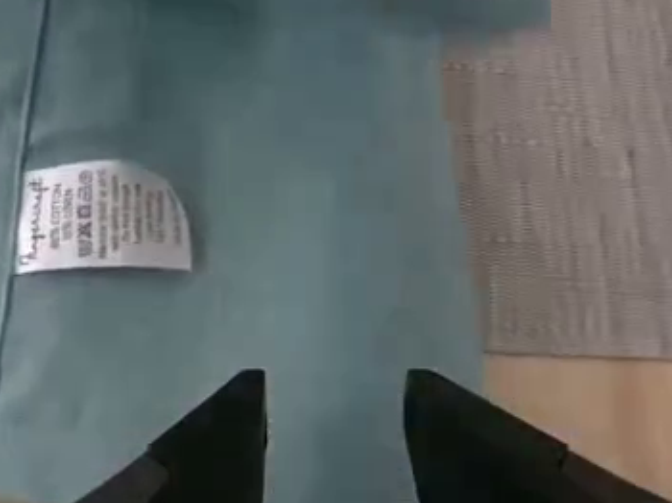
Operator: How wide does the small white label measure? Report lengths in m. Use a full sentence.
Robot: To grasp the small white label, the gripper must open about 0.038 m.
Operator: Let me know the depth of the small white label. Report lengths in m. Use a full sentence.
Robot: The distance from the camera to the small white label is 0.143 m.
